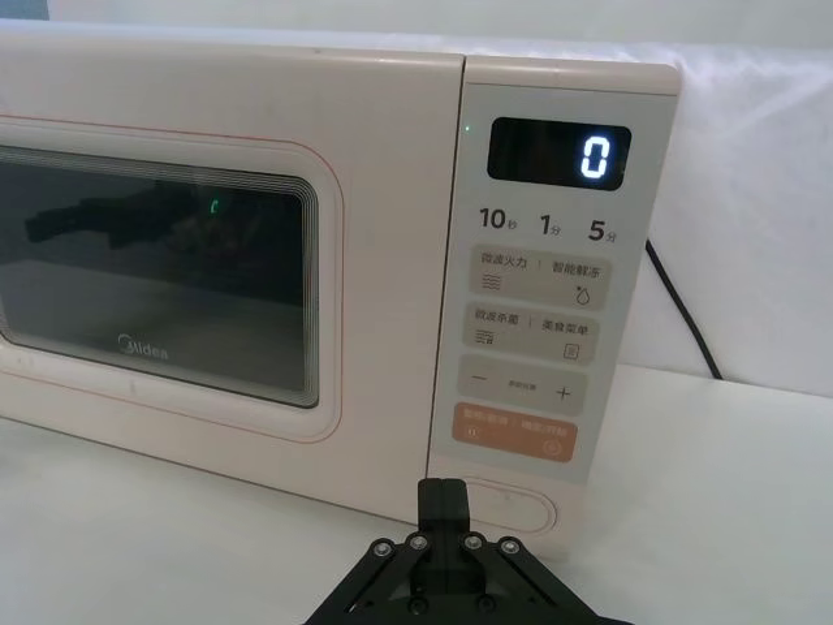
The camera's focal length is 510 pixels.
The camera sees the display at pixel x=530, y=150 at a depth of 20.2 cm.
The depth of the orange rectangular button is 25.2 cm.
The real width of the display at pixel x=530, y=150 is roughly 2.3 cm.
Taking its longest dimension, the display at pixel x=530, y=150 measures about 5.3 cm.
